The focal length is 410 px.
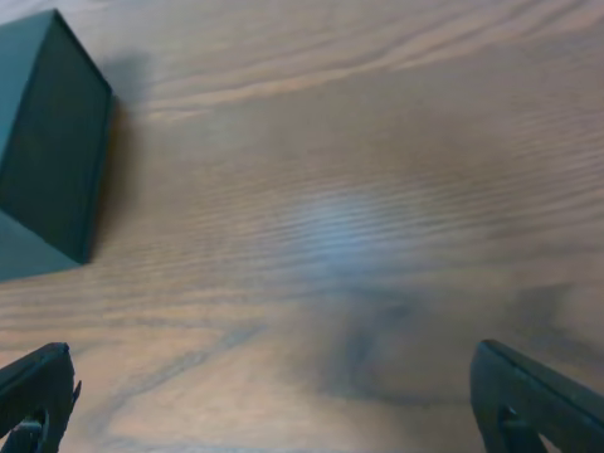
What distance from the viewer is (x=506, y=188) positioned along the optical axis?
0.25 meters

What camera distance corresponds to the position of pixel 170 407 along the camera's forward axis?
0.21 metres

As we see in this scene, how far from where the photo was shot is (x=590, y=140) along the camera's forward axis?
0.833ft

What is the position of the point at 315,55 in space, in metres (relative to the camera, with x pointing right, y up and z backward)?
(0.010, 0.139, -0.333)

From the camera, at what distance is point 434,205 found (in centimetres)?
24.9

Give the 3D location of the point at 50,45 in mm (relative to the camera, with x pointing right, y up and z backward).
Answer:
(-175, 126, -267)

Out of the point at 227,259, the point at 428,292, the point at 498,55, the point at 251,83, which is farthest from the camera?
the point at 251,83

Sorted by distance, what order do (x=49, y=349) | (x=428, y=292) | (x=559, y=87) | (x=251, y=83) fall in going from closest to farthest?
(x=49, y=349) < (x=428, y=292) < (x=559, y=87) < (x=251, y=83)

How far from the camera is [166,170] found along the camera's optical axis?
29.9 cm

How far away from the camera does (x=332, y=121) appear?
0.967 feet

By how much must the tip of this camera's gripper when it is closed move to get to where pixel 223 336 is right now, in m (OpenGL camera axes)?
(-0.036, -0.028, -0.133)

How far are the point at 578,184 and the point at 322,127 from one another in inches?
6.15

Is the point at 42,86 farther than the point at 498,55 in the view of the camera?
No

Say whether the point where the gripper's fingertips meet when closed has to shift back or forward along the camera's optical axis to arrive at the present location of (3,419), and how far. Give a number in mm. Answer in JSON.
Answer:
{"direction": "back", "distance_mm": 25}

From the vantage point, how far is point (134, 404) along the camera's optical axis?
0.22 m

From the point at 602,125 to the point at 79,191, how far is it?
0.34m

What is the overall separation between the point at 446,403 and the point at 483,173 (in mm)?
135

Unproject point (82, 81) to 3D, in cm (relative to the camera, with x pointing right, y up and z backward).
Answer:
(-16.9, 11.2, -29.8)

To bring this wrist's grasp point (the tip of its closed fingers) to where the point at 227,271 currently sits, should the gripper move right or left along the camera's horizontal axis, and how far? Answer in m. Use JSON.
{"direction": "left", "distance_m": 0.037}

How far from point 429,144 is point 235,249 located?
14.2 cm

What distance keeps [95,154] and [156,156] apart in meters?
0.05

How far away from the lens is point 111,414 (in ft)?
0.71

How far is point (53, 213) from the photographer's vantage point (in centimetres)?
24.4

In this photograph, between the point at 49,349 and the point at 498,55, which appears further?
the point at 498,55

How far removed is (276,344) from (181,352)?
55 millimetres

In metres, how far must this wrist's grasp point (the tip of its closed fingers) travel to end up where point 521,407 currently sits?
0.05
